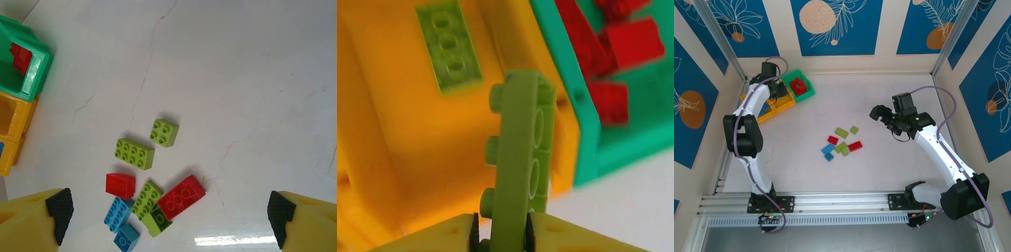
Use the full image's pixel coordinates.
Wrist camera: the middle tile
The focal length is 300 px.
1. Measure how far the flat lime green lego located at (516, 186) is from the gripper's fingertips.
~0.8in
